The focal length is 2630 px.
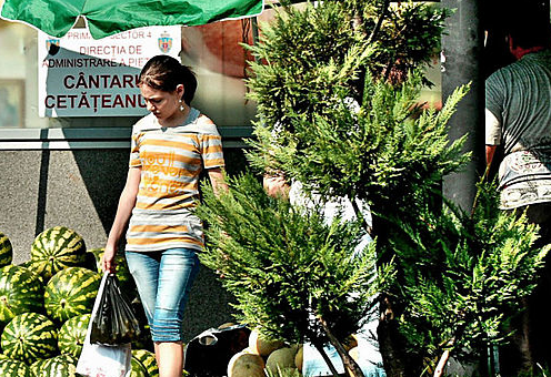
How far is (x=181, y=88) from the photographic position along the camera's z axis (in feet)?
49.9

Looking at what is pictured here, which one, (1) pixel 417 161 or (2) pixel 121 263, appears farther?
(2) pixel 121 263

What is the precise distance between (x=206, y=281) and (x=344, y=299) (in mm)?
10786

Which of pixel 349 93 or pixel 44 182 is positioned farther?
pixel 44 182

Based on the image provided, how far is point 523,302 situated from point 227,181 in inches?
52.4

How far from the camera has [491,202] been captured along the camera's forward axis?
33.8 ft

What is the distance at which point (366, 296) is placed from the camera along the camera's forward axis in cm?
1007

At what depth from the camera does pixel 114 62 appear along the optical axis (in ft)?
71.9

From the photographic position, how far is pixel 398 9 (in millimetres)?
10449

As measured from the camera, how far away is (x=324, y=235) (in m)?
10.0

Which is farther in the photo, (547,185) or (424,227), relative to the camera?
(547,185)

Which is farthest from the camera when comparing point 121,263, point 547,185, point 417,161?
point 121,263

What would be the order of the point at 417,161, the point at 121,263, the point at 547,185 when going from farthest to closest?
the point at 121,263, the point at 547,185, the point at 417,161

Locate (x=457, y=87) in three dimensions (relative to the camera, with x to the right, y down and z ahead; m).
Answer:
(0.73, -0.41, 10.56)

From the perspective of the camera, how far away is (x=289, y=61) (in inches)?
405

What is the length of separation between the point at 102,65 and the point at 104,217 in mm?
1283

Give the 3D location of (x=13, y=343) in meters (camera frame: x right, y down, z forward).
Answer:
(-1.78, 1.06, 17.87)

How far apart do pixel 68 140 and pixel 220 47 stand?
1.49 m

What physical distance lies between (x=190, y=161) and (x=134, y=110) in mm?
6687

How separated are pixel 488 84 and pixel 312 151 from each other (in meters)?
5.37

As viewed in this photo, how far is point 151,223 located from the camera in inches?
602

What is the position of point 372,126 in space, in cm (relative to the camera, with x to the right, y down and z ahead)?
(36, -23, 984)

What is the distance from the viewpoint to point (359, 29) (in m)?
10.4
